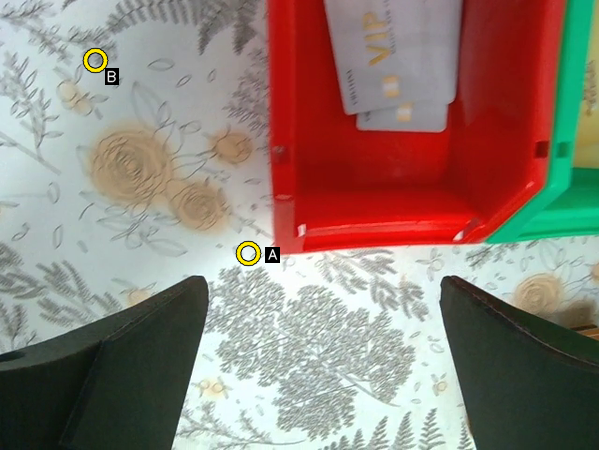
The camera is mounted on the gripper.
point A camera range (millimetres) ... 246
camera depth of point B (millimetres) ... 215
